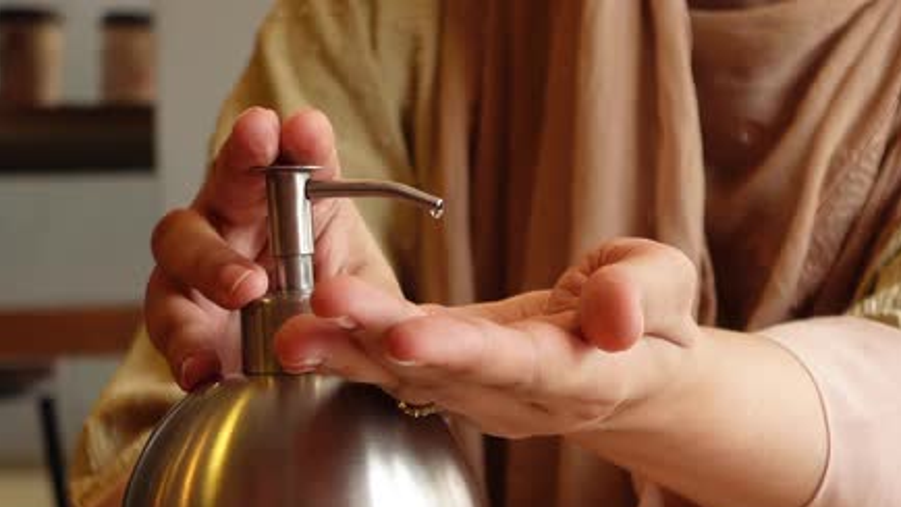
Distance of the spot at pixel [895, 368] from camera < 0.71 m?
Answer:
No
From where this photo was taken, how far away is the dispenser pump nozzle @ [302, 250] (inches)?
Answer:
34.5 in
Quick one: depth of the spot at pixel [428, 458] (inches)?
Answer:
34.3 in
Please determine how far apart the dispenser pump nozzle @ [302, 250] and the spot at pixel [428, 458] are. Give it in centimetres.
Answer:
9.2 cm
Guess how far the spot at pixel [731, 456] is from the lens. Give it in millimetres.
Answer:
1061 mm
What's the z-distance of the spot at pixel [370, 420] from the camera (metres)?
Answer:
0.857 m
